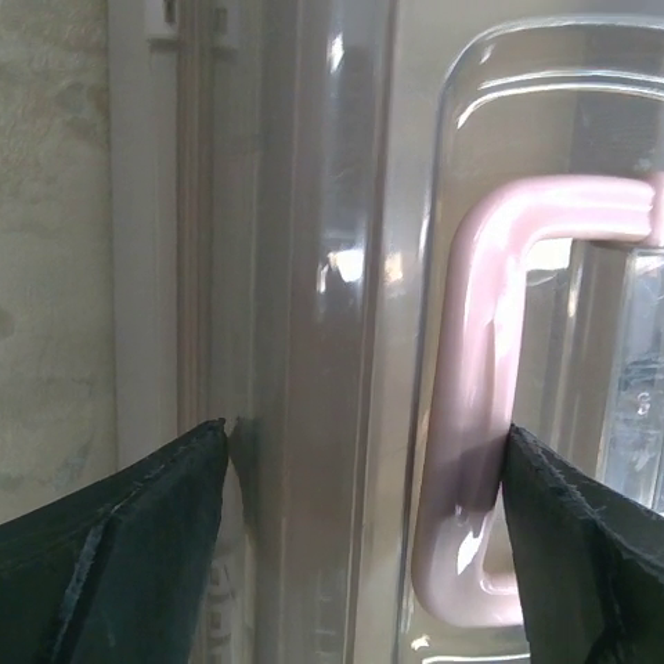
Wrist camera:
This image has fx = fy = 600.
The side-to-side move that centers the gripper on the pink handle is 4.7 cm right.
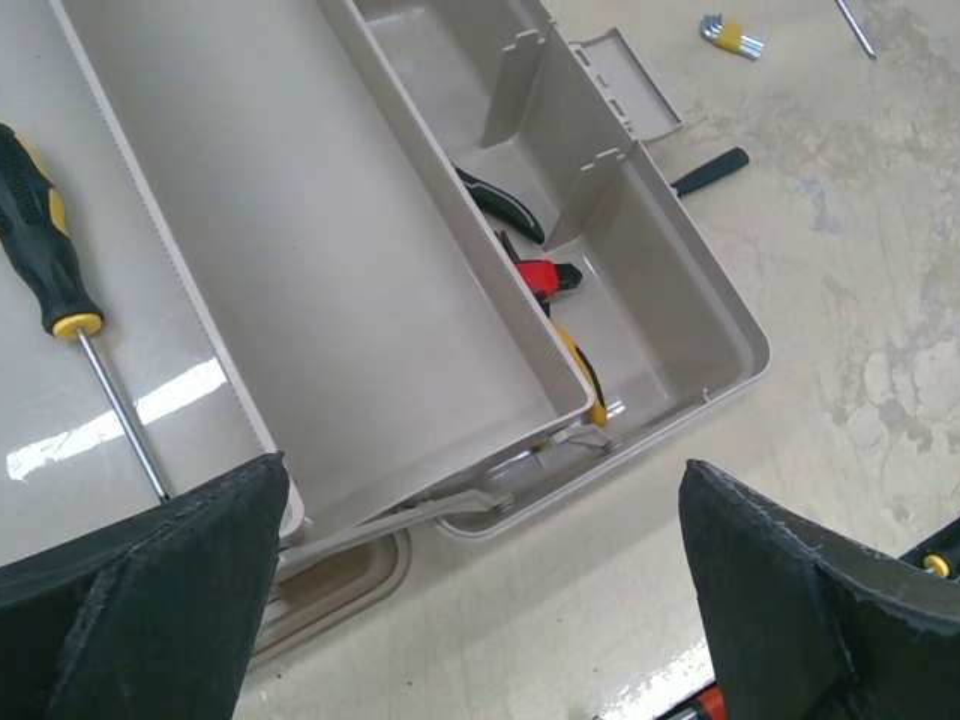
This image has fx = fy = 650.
The side-to-side move that centers the gripper on the yellow-and-black screwdriver at (11, 194) is 16.3 cm left.
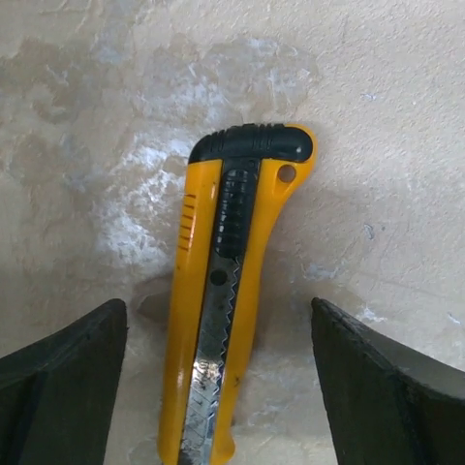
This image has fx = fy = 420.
The side-to-side move that centers the gripper on the yellow utility knife is 1.0 cm right.
